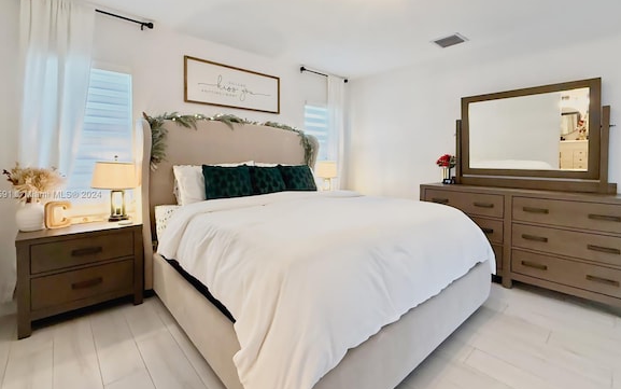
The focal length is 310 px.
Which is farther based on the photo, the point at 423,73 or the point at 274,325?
the point at 423,73

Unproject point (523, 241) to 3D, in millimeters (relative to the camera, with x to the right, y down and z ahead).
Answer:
(1865, 415, 2772)

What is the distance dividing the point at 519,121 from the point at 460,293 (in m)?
2.10

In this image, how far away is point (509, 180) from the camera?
3218 mm

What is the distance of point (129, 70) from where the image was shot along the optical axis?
2738mm

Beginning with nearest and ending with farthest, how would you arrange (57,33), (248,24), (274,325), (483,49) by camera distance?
(274,325) < (57,33) < (248,24) < (483,49)

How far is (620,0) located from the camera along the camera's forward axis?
7.64 ft

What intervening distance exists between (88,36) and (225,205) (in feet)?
5.78

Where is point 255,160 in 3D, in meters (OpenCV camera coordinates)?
(-0.60, -0.37, 3.41)

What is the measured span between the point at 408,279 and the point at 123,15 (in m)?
3.05

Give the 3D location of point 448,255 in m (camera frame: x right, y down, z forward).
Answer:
(0.81, 0.36, 1.86)

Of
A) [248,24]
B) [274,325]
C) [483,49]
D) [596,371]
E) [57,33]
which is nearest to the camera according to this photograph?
[274,325]

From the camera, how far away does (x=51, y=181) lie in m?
2.20

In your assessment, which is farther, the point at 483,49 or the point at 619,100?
the point at 483,49

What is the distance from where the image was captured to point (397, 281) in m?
1.46

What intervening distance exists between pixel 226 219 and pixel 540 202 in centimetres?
257

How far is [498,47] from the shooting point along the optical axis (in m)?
3.24

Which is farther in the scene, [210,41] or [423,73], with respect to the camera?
[423,73]

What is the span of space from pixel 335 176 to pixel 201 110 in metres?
1.83

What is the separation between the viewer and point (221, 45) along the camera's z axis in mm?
3317

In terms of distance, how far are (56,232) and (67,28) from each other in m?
1.54

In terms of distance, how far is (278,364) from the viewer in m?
1.10

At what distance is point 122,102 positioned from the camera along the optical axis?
273 cm
